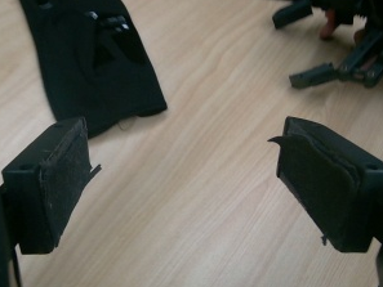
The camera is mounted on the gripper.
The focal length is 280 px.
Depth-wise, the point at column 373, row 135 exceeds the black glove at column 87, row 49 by three inches.
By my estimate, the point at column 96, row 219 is eight inches from the camera.
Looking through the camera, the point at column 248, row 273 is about nine inches away.
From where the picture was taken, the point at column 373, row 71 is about ten inches away.
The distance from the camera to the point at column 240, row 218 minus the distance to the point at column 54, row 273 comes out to two inches.
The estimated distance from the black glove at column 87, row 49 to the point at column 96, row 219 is six inches.
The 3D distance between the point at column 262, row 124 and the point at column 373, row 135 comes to five inches.
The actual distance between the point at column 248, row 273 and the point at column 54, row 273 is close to six inches.
